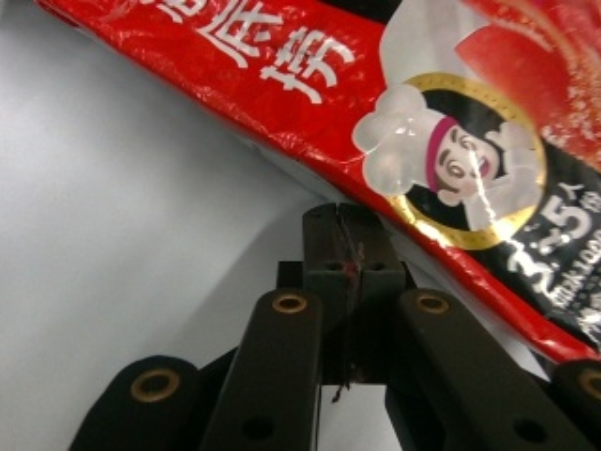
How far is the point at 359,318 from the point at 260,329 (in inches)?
0.87

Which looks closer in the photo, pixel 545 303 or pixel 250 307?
pixel 545 303

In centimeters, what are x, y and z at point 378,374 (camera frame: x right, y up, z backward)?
(1.5, -3.0, -8.0)

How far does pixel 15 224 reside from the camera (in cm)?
10.7

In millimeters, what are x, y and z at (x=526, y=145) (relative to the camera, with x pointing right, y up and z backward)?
(52, 18, -93)

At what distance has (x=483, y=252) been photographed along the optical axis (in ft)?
0.257

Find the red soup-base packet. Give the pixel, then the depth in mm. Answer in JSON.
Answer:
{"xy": [502, 141], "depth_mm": 92}

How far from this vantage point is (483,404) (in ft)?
0.164

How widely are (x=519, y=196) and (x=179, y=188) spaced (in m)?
0.086

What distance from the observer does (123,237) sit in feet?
0.356

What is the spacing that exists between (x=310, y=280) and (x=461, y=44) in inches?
2.64

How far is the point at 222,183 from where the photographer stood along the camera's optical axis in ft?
0.379

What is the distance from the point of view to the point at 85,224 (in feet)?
0.356

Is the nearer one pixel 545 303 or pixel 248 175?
pixel 545 303

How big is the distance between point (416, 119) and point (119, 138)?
8.2cm

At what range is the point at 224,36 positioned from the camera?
0.283ft

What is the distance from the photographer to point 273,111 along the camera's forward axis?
0.083 metres
